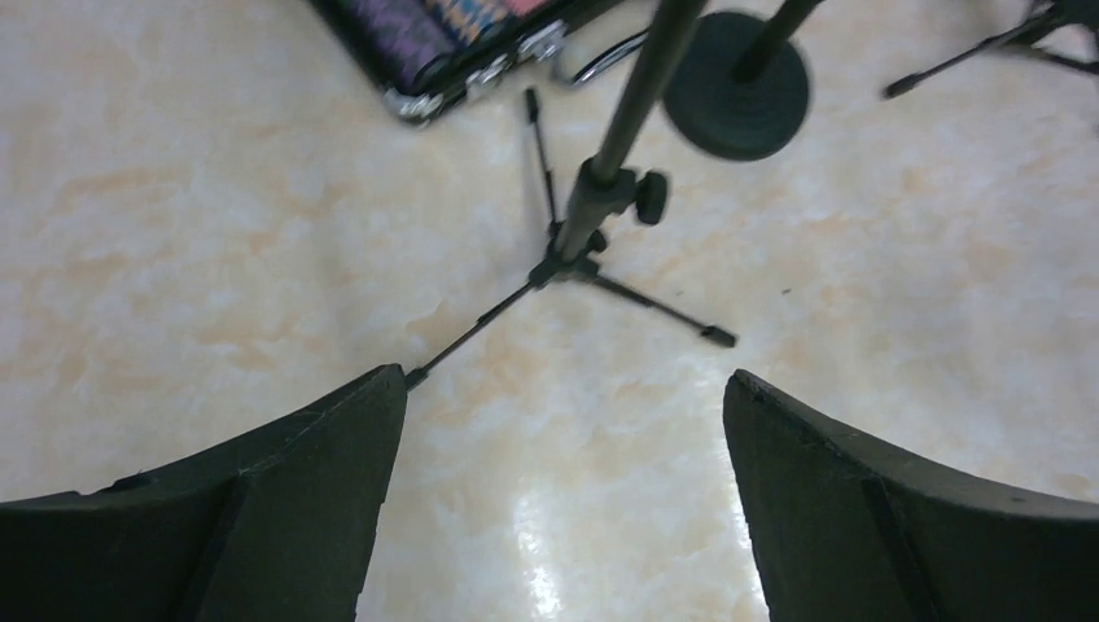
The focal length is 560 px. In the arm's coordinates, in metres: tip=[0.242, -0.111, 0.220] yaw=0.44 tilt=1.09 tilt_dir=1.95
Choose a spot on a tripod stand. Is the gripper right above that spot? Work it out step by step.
Tripod stand: at (608, 188)
Where the gripper would land: (520, 411)
Offset right in the picture ≈ 0.023 m
Offset up in the picture ≈ 0.077 m
Picture right, in the arm's axes = (cos(yaw), sin(yaw)) = (cos(0.44), sin(0.44)) = (0.905, 0.426)
Picture up, in the arm's axes = (-sin(yaw), cos(yaw)) = (-0.426, 0.905)
Move = offset right * picture right + offset up * picture up = 0.023 * (0.905, 0.426) + 0.077 * (-0.426, 0.905) = (-0.012, 0.079) m
Goal = tip + move = (0.242, -0.111) + (-0.012, 0.079) = (0.230, -0.032) m
Length of the move = sqrt((-0.012)^2 + 0.079^2) = 0.080 m
Lined up (within 0.02 m)? 0.080 >= 0.02, so no
